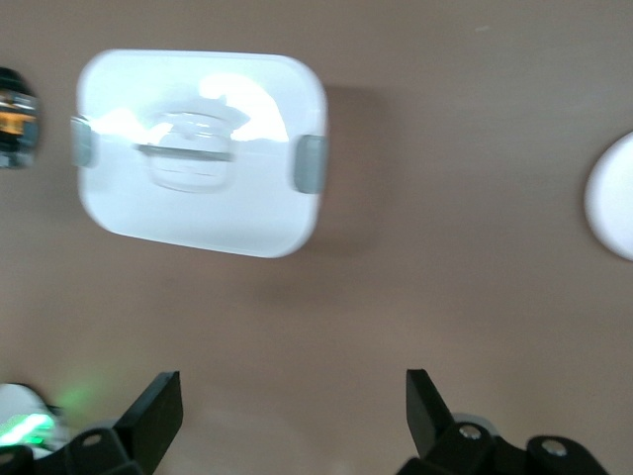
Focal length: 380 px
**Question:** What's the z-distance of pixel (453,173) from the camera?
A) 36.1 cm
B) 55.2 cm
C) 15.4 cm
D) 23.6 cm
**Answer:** B

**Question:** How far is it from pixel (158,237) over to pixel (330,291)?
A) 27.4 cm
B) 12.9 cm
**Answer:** A

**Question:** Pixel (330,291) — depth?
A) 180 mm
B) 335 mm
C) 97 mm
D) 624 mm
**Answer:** D

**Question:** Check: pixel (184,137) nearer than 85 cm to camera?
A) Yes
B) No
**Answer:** A

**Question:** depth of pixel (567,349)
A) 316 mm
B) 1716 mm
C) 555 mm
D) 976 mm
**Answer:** C

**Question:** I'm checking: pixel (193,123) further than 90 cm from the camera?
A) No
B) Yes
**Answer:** A

